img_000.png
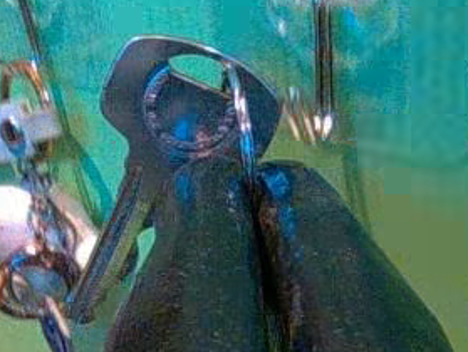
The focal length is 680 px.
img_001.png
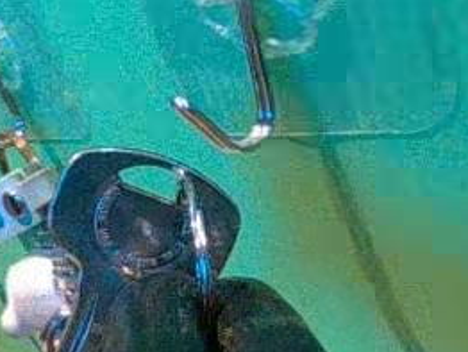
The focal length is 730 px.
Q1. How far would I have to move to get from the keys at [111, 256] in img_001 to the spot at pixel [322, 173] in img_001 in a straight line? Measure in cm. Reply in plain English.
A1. About 4.2 cm.

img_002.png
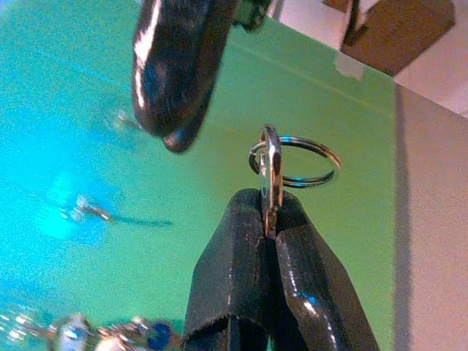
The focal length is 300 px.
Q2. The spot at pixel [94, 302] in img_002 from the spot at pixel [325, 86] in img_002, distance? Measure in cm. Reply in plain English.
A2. I'd say 35.2 cm.

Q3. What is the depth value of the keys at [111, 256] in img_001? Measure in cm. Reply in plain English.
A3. I'd estimate 11.0 cm.

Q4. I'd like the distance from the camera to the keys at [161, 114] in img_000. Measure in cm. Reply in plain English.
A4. About 11.1 cm.

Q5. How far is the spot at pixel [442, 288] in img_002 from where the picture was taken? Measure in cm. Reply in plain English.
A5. It's roughly 33.3 cm from the lens.

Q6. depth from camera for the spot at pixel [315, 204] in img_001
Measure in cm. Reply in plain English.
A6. That's 13.6 cm.

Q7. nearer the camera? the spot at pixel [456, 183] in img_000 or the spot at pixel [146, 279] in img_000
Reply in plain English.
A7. The spot at pixel [146, 279] in img_000 sits closer.

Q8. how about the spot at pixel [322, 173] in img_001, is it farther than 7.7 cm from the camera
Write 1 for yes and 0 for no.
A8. 1

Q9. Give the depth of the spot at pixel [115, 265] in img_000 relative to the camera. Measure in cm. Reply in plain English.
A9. Around 11.8 cm.

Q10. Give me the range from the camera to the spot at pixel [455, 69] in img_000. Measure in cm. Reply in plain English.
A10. It's about 10.6 cm away.

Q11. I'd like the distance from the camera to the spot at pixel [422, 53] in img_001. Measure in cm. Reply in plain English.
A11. Its depth is about 10.5 cm.

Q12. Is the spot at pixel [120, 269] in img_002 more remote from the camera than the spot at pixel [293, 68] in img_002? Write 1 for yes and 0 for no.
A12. 0

